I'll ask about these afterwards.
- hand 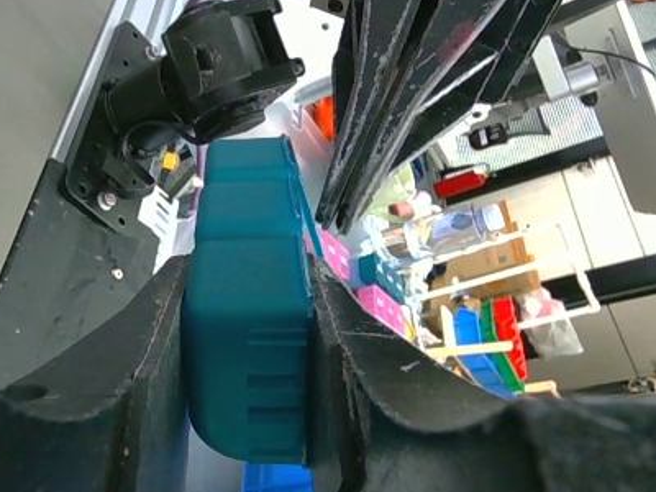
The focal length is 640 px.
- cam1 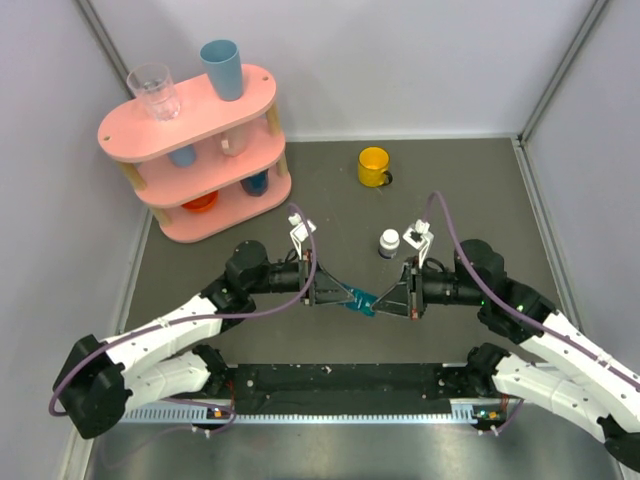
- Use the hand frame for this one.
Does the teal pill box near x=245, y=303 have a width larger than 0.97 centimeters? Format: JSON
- {"value": true}
